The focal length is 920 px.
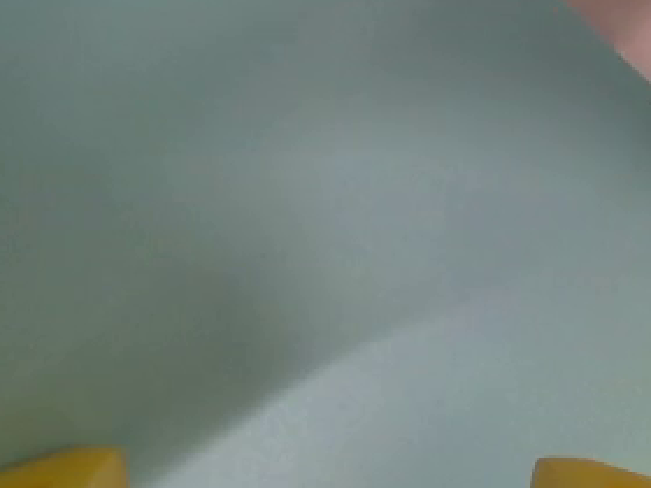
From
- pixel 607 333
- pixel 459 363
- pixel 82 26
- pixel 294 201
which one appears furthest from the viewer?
pixel 607 333

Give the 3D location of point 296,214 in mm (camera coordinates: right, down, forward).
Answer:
(-3, -3, 106)

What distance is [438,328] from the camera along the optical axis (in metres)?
0.13

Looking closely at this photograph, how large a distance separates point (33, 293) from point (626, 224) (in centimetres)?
10.2

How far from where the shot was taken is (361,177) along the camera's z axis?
4.37 inches

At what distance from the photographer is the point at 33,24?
0.265 feet

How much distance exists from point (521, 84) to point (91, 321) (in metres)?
0.07

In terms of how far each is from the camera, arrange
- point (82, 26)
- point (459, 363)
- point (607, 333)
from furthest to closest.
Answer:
1. point (607, 333)
2. point (459, 363)
3. point (82, 26)

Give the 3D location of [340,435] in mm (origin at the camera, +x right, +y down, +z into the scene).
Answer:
(2, 24, 119)

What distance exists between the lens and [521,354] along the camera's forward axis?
5.53 inches

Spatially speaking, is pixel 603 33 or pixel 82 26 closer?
pixel 82 26

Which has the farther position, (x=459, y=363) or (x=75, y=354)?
(x=459, y=363)

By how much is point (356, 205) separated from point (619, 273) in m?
0.06

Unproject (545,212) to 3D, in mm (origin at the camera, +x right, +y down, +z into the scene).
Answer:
(33, -5, 137)

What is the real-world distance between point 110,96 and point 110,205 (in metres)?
0.01

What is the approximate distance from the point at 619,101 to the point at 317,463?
0.07 m

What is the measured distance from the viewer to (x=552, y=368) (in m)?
0.15

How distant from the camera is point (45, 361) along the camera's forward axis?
0.293 ft

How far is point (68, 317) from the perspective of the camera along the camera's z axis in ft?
0.29

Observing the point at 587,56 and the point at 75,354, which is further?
the point at 587,56

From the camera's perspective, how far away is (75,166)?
8.6 cm

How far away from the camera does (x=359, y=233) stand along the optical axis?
11.3 centimetres
